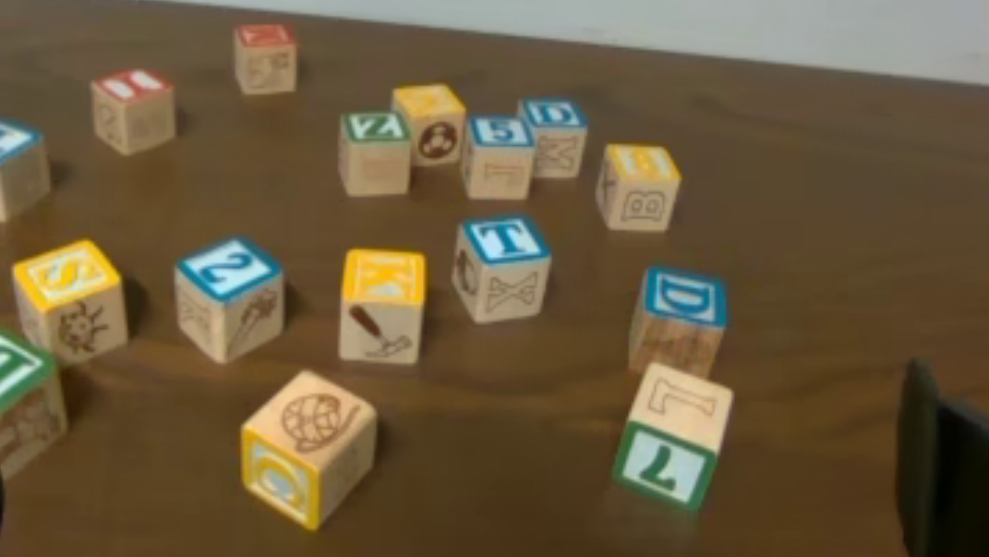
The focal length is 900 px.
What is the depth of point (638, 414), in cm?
29.1
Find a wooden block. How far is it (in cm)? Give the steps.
Pixel: (666, 458)
Edges: (654, 495), (693, 376)
Apparent size = sqrt((693 - 654)^2 + (495 - 376)^2) = 125 px
Real size ≈ 4.1 cm
Distance from the camera = focal length * real size / apparent size = 900 * 4.1 / 125 = 29.5 cm
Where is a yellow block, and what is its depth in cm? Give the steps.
Pixel: (383, 275)
Edges: (344, 277), (425, 277)
Apparent size = 425 - 344 = 81 px
Real size ≈ 3.0 cm
Distance from the camera = focal length * real size / apparent size = 900 * 3.0 / 81 = 33.3 cm
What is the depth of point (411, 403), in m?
0.325
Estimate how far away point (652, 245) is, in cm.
42.5
